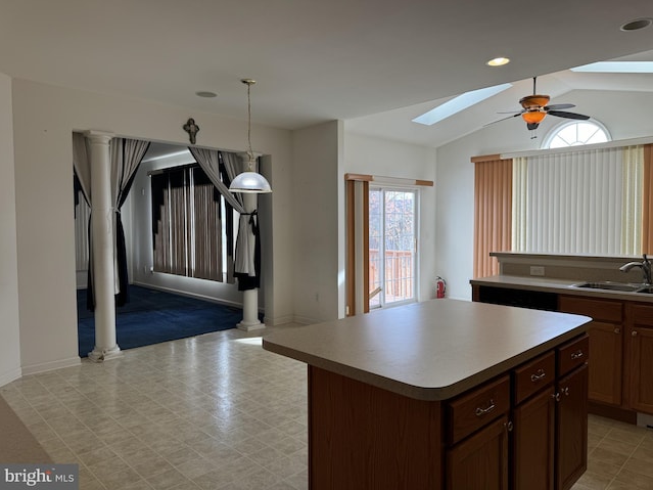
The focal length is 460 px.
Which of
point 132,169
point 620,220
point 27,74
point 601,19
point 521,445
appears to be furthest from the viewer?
point 620,220

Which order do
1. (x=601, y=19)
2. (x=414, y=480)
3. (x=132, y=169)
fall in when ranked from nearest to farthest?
(x=414, y=480) < (x=601, y=19) < (x=132, y=169)

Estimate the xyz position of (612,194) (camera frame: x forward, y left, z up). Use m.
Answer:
(6.36, -4.00, 0.70)

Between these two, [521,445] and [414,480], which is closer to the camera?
[414,480]

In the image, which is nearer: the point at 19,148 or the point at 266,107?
the point at 19,148

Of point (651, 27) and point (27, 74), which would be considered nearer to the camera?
point (651, 27)

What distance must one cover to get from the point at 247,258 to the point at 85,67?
2.86 m

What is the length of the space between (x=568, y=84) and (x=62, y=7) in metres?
6.30

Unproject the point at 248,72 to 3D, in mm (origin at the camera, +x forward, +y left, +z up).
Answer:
(3898, 666, 1480)

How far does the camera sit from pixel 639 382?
2.97m

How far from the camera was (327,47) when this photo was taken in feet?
11.0

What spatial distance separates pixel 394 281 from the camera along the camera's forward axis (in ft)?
25.0

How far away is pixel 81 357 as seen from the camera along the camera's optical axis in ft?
15.4

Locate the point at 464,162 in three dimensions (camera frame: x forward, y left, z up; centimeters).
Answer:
(787, -238, 143)

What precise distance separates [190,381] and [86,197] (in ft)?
7.06

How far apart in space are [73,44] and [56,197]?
5.15 feet

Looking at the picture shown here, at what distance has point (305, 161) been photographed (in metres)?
6.14

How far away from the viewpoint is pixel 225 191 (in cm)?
579

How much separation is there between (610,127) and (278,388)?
19.1 feet

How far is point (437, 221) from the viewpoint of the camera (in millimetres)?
8283

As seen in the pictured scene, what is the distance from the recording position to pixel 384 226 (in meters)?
7.34

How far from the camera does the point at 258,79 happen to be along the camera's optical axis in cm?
410

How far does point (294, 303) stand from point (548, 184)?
13.9 feet
